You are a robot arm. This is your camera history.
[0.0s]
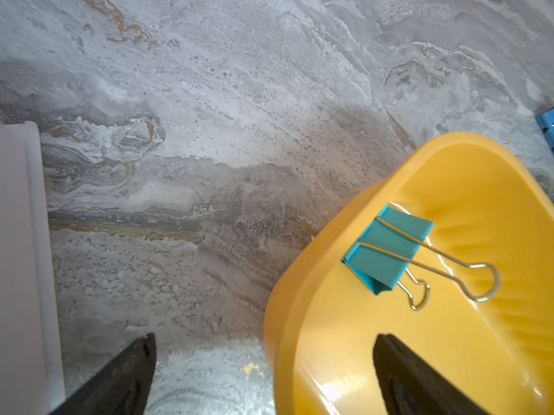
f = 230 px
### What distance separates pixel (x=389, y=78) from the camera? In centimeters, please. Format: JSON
{"result_cm": 18.8}

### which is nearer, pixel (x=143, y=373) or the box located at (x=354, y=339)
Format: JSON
{"result": "pixel (x=143, y=373)"}

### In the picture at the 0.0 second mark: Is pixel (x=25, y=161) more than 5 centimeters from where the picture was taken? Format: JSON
{"result": true}

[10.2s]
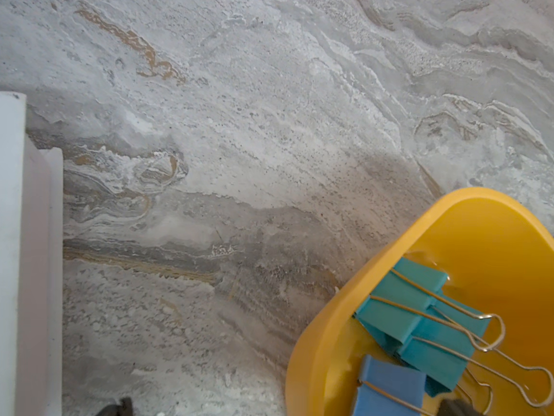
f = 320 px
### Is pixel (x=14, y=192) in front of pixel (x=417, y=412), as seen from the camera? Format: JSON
{"result": true}

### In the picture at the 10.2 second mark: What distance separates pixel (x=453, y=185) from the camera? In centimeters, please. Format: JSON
{"result_cm": 23.7}

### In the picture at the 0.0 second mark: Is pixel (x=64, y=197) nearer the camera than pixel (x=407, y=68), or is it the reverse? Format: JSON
{"result": "pixel (x=64, y=197)"}

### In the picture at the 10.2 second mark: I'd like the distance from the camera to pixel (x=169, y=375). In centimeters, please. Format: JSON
{"result_cm": 15.2}

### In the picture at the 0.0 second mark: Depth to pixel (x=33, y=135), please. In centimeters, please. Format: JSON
{"result_cm": 11.2}

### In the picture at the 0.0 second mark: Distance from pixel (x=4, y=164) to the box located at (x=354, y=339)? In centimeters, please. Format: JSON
{"result_cm": 19.6}

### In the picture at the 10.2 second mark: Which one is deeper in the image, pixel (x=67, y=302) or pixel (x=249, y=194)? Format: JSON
{"result": "pixel (x=249, y=194)"}

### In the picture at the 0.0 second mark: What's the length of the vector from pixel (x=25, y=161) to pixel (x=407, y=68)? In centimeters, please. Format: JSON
{"result_cm": 25.9}

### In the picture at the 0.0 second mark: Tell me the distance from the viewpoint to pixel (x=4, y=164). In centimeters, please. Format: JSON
{"result_cm": 9.3}

